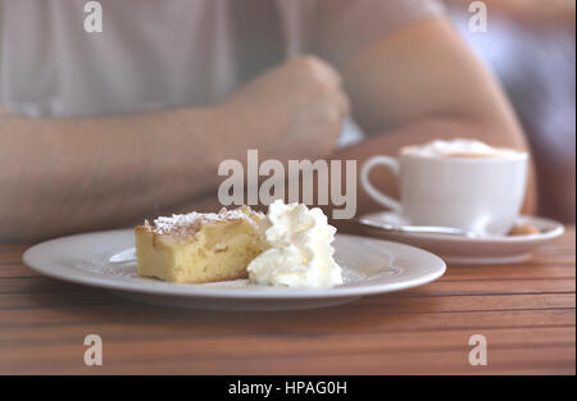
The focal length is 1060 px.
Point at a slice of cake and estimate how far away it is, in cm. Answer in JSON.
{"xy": [199, 246], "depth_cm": 62.7}
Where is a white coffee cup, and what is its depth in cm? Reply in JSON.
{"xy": [455, 190], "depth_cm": 79.1}
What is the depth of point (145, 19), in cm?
105.7
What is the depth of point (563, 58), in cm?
118.0
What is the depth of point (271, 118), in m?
0.93
